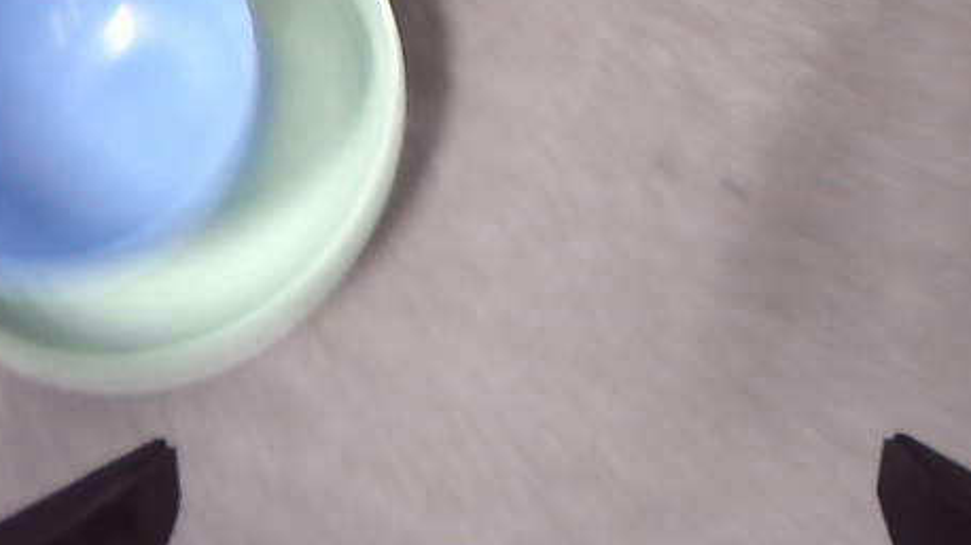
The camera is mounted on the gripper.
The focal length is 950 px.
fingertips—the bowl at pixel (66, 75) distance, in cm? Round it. 30 centimetres
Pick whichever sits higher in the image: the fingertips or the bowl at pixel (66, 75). the bowl at pixel (66, 75)
